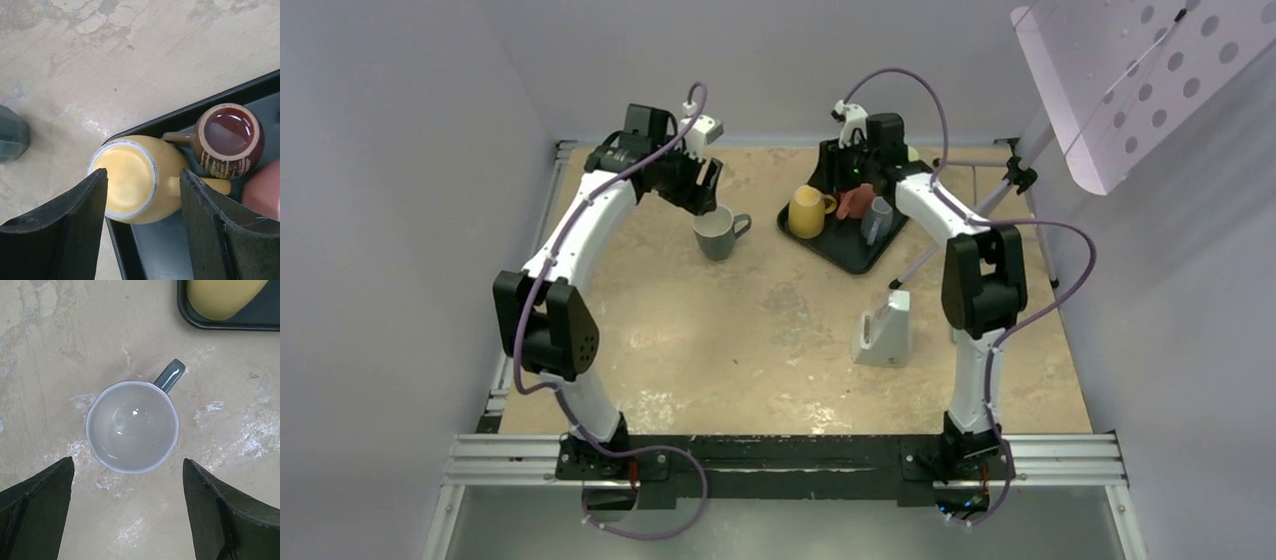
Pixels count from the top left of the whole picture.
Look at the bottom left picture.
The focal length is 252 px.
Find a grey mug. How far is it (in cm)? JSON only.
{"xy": [132, 426], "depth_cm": 26.9}
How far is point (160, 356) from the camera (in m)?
0.330
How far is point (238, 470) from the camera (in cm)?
34.8
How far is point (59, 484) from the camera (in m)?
0.121
